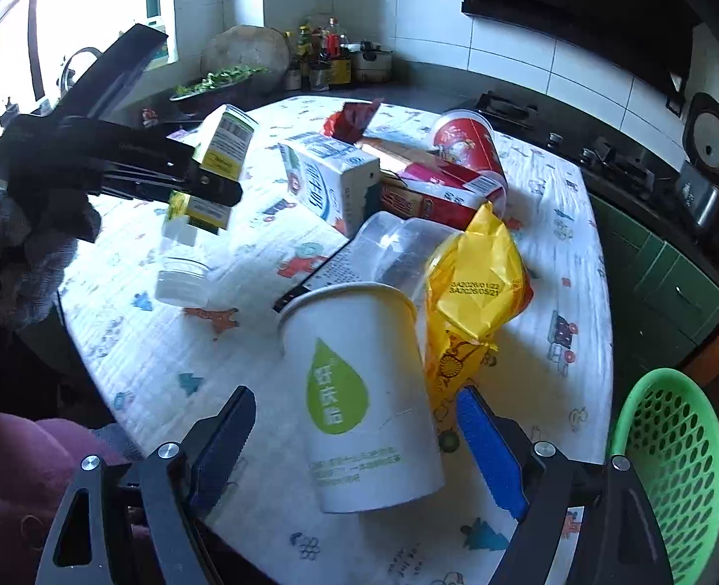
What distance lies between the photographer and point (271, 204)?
298 millimetres

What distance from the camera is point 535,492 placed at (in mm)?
52

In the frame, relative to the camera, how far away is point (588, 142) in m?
0.802

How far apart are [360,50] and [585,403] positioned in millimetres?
1219

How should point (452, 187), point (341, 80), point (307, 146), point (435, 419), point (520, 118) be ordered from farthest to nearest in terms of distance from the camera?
1. point (341, 80)
2. point (520, 118)
3. point (307, 146)
4. point (452, 187)
5. point (435, 419)

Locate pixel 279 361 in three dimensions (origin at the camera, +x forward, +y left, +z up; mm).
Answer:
(175, 48, -42)

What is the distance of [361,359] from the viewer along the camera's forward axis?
0.101m

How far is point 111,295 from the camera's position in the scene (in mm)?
209

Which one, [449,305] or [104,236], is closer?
[449,305]

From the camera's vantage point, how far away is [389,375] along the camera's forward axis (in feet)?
0.331

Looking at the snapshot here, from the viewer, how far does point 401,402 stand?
98 mm

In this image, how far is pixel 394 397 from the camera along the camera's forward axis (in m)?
0.098

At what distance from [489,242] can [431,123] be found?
53.3cm

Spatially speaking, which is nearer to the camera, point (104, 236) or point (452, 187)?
point (452, 187)

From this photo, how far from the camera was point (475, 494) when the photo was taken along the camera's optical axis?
0.399 ft

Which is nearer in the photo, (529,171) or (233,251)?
(233,251)

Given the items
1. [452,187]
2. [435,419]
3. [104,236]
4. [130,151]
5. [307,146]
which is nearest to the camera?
[130,151]

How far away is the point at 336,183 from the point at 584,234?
1.017ft

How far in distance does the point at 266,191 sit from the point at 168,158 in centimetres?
20.2

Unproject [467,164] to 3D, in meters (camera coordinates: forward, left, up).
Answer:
(0.274, -0.109, 0.130)

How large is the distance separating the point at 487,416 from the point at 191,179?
0.190 m

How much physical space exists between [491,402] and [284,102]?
847 millimetres

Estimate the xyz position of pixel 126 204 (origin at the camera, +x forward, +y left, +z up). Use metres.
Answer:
(0.329, 0.338, 0.135)
